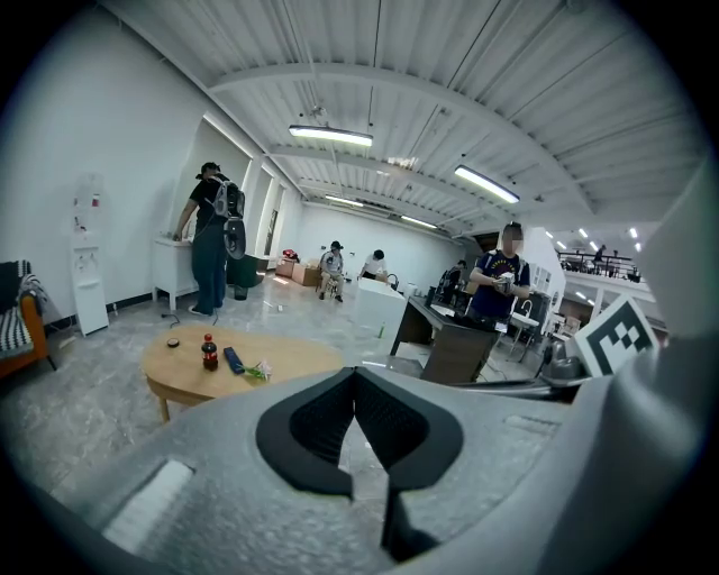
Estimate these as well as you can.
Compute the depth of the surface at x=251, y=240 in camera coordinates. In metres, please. 3.654 m
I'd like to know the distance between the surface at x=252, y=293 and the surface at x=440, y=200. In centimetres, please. 464.8 cm
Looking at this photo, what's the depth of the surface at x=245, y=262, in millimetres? 2613 mm
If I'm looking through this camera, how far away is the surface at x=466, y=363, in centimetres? 111.9 cm
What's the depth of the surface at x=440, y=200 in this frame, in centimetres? 372.9 cm
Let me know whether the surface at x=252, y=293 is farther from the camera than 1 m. yes
